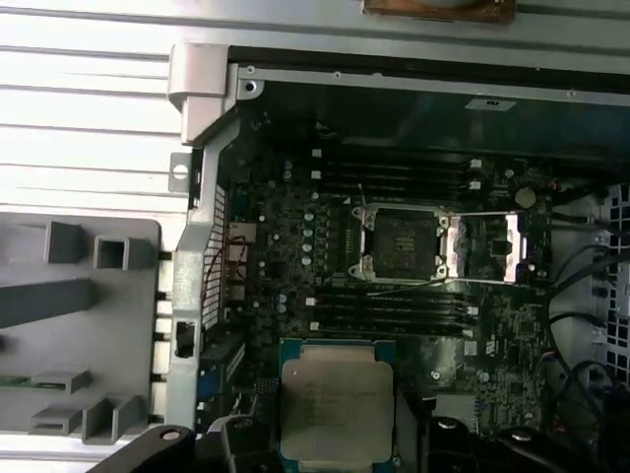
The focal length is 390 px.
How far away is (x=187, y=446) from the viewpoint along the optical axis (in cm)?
10.1

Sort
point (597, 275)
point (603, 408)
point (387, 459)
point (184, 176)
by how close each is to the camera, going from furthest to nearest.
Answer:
point (597, 275)
point (603, 408)
point (184, 176)
point (387, 459)

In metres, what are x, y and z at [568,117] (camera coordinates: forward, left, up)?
(0.259, -0.171, 0.082)

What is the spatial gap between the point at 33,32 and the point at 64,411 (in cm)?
37.5

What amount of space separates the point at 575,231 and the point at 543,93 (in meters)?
0.221

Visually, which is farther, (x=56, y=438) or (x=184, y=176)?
(x=56, y=438)

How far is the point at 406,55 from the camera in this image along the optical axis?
40.1 cm

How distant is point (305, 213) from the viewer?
36.4 centimetres

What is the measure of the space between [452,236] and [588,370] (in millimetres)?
195

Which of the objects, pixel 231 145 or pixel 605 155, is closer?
pixel 231 145

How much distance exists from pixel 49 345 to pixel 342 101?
352mm

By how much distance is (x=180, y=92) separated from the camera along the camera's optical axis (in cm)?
22.0

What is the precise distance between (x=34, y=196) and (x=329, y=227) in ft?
0.965

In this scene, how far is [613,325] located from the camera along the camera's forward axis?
0.370 metres

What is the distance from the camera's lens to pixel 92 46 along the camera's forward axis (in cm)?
39.2

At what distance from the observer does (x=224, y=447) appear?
10.1 cm

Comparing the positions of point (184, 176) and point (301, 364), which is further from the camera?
point (184, 176)

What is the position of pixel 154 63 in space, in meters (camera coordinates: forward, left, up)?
(0.393, 0.161, 0.179)

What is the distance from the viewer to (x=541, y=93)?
226 mm

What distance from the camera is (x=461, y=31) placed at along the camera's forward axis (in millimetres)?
404

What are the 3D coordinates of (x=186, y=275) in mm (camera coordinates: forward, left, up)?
(215, 70, -19)

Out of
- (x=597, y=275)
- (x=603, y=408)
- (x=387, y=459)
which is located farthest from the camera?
(x=597, y=275)
